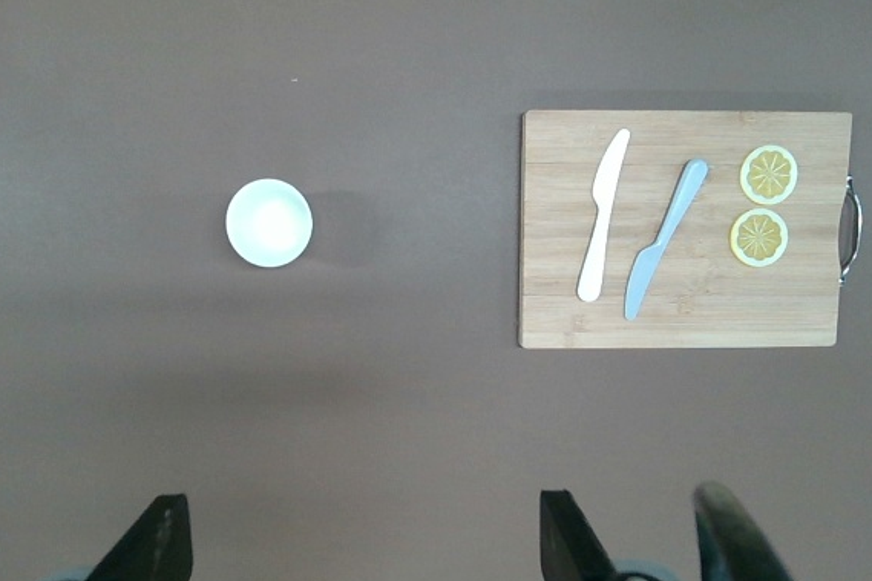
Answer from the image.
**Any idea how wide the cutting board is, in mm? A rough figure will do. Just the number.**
326

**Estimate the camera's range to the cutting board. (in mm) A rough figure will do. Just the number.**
602

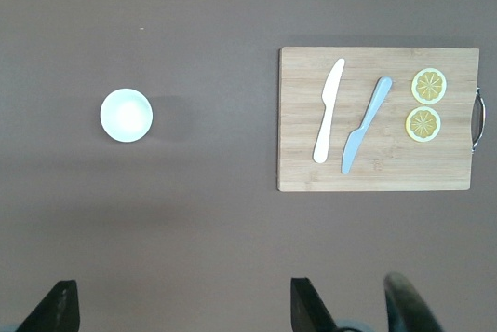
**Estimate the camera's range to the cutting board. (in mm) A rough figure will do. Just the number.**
604

